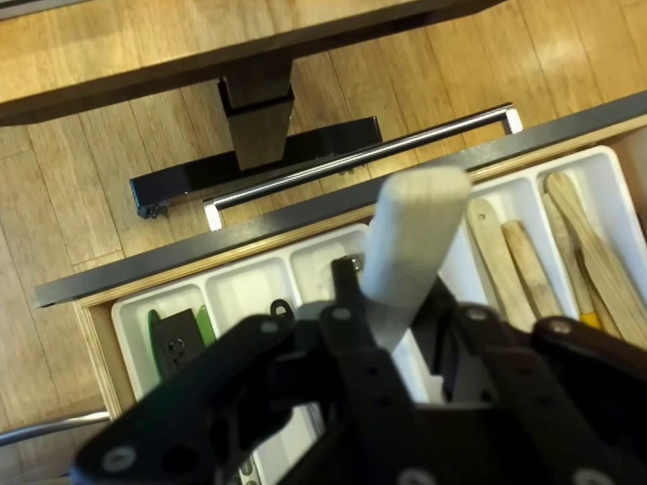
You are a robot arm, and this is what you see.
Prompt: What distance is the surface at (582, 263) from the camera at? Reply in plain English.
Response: About 58.7 centimeters from the camera.

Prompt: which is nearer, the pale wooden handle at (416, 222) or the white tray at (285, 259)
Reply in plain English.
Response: That's the pale wooden handle.

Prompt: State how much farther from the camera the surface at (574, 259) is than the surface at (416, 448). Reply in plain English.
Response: Estimated 51.2 centimeters.

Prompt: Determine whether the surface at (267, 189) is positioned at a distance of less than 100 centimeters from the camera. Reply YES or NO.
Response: YES

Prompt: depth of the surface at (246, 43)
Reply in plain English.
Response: The surface at (246, 43) sits about 42.8 centimeters away.

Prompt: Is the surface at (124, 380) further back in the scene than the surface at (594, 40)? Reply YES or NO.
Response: NO

